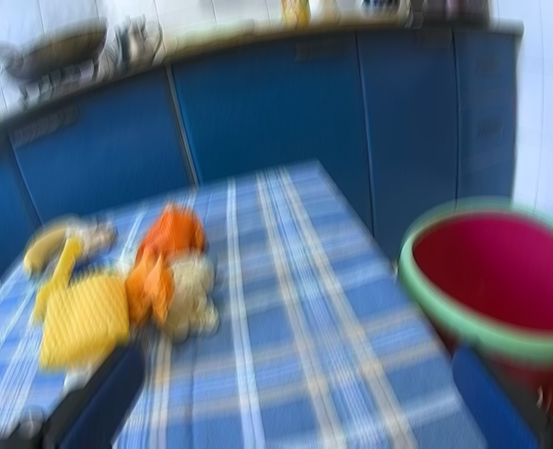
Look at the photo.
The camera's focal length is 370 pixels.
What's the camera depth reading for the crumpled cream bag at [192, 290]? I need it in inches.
11.8 inches
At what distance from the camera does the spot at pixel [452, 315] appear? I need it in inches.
10.6 inches
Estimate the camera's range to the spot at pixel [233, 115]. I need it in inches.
31.1 inches
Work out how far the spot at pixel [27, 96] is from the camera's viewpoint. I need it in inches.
31.4 inches
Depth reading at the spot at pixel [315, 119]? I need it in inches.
34.2 inches
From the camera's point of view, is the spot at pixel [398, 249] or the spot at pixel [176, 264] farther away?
the spot at pixel [398, 249]
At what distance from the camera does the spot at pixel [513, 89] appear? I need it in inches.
44.3 inches
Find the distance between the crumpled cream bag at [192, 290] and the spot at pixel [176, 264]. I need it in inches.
1.0 inches
